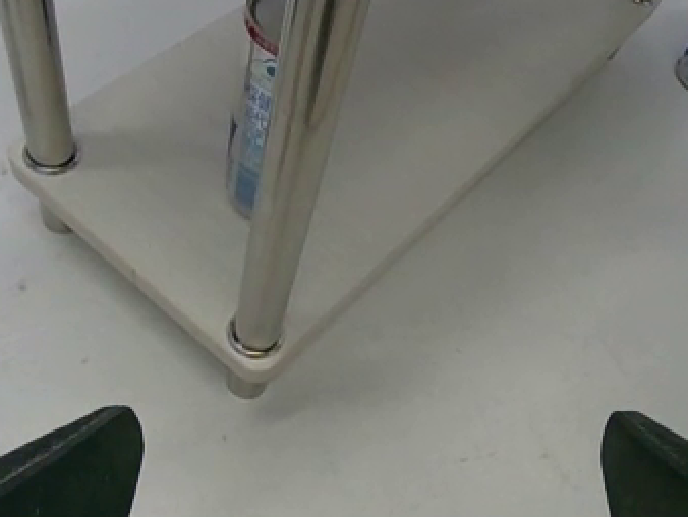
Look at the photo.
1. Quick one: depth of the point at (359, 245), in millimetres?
474 mm
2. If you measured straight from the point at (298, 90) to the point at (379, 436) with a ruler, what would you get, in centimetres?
27.1 cm
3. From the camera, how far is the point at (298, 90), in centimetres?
26.6 cm
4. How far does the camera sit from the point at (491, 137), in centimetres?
54.0 cm
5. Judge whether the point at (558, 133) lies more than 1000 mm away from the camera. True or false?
false
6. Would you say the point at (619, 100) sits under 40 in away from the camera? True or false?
true
